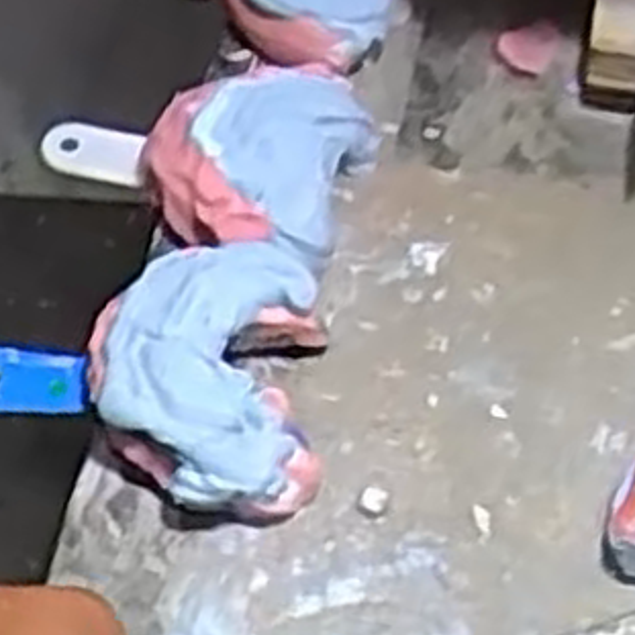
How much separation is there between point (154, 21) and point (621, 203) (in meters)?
1.41

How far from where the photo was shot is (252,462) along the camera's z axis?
38.6 centimetres

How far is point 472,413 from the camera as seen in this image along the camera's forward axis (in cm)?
41.8

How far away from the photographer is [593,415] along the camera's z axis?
41.5 cm

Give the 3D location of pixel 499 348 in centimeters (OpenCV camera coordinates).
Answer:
(5.3, 0.9, 43.0)

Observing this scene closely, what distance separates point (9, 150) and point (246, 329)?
124.9 centimetres

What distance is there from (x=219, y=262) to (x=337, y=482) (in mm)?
70

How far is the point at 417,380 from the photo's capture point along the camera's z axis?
16.71 inches

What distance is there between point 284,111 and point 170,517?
0.13 m

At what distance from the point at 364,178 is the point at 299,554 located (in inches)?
5.06

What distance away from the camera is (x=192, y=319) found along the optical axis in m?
0.40

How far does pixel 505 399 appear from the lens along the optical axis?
16.53 inches

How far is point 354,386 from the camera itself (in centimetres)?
42.3

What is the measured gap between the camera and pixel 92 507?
40.6 centimetres

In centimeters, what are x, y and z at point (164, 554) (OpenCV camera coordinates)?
(-4.1, 6.4, 39.7)

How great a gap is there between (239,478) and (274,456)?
0.040 feet

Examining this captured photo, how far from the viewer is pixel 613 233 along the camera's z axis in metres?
0.45

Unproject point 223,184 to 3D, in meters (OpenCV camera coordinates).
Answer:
(-0.028, -0.039, 0.433)
